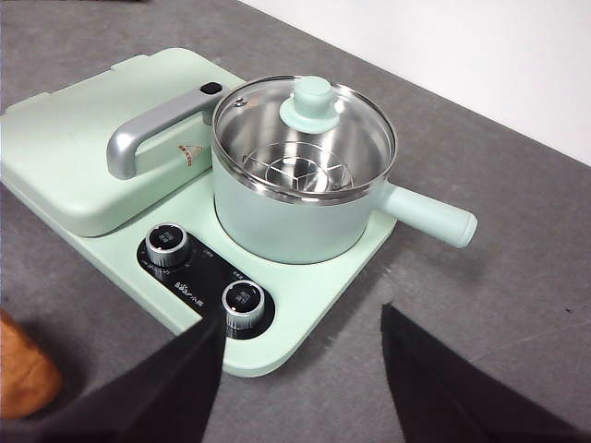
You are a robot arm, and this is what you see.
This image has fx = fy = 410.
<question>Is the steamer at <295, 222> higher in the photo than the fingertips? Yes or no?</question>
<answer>Yes</answer>
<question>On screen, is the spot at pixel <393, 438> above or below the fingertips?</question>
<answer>Below</answer>
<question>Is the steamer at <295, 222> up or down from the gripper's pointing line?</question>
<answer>Down</answer>
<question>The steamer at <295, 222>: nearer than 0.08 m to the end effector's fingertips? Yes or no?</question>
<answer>No</answer>
